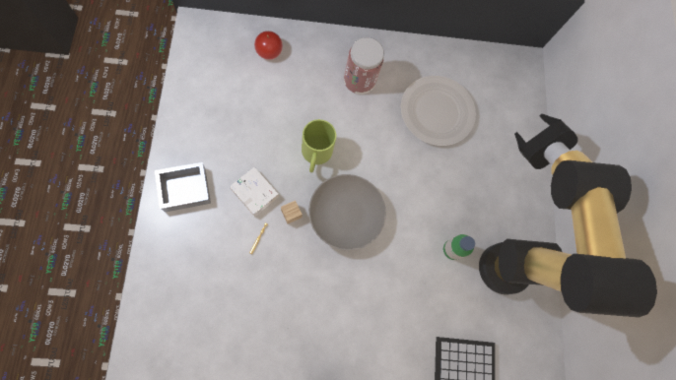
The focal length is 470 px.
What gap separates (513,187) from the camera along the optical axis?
3.814 ft

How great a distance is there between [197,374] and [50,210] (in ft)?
3.321

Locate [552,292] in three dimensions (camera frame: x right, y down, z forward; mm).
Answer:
(497, 238, 1102)

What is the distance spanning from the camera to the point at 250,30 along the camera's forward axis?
121.0 centimetres

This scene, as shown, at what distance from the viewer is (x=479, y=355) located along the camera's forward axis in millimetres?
1032

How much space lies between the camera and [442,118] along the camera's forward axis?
119.0cm

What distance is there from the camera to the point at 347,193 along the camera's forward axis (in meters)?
1.112

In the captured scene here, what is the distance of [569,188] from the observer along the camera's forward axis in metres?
0.833

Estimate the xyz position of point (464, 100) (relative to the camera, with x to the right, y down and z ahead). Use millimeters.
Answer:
(323, -228, 1200)

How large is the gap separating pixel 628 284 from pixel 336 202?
0.604 m

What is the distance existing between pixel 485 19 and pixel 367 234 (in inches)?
24.39

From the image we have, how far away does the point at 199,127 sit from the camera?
3.698 feet

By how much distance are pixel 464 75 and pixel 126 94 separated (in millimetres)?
1258

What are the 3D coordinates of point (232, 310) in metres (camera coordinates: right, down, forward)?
(-0.228, 0.260, 1.025)

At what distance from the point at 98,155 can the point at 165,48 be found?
0.489 metres

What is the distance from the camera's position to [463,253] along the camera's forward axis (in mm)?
1028

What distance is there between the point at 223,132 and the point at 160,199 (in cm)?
21.8

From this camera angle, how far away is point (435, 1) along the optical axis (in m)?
1.125
